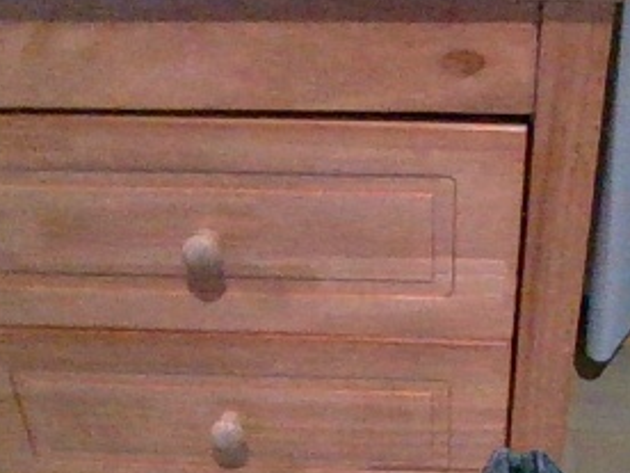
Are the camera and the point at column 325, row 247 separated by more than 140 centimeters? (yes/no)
no
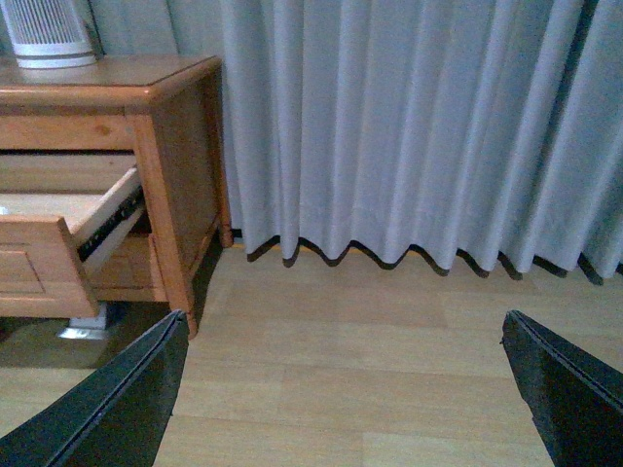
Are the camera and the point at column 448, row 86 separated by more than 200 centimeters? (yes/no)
no
